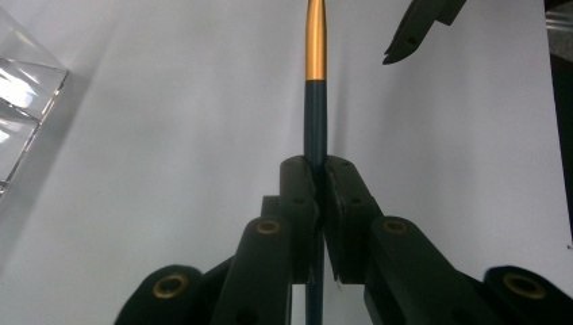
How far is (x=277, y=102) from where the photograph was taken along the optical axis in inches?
7.66

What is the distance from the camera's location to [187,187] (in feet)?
0.566

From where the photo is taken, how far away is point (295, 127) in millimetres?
188

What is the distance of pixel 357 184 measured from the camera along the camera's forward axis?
8.7 centimetres

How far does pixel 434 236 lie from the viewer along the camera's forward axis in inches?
6.54

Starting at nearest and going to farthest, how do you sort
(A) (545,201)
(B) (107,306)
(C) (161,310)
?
(C) (161,310)
(B) (107,306)
(A) (545,201)

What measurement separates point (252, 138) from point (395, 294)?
0.463 ft

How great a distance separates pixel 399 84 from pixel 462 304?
178 millimetres

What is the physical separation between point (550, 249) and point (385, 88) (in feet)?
0.438

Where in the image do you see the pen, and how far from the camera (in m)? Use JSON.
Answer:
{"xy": [314, 87], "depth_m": 0.104}

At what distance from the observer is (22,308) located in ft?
0.487

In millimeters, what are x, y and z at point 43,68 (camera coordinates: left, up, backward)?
(149, 58, -178)

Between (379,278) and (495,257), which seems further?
(495,257)

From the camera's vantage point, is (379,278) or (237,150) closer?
(379,278)

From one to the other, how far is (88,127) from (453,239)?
0.757 ft

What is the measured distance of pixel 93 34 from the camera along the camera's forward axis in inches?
8.31

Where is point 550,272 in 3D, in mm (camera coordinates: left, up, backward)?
(-145, -61, -160)

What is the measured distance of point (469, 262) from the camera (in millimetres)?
161
